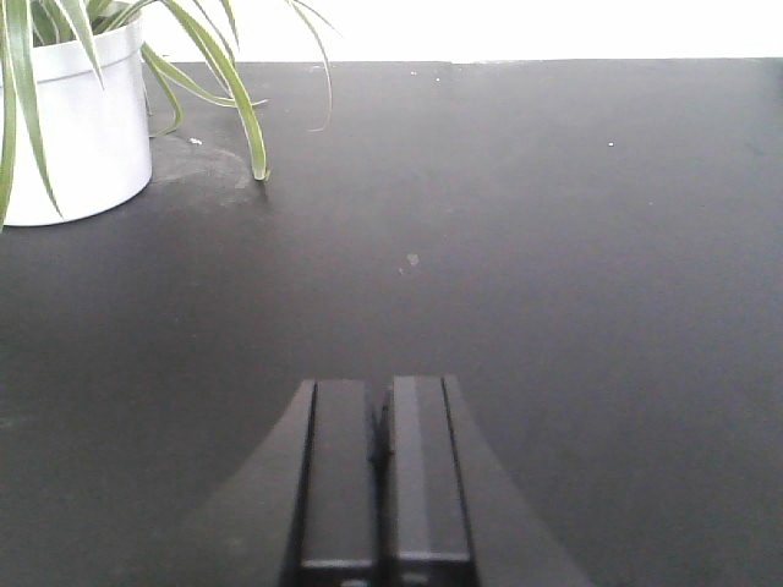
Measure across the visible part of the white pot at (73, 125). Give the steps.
Actual size ~ 12.6 cm
Endpoints: (67, 43), (80, 217)
Size in pixels = sqrt((80 - 67)**2 + (217 - 43)**2) = 174 px
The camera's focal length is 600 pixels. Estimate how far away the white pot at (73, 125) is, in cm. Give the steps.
Depth = focal length * actual size / size in pixels = 600 * 12.6 / 174 = 43.4 cm
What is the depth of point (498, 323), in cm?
35.1
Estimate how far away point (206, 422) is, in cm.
29.3
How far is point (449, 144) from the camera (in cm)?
56.6
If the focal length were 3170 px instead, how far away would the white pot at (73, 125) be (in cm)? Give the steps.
Depth = focal length * actual size / size in pixels = 3170 * 12.6 / 174 = 229.6 cm
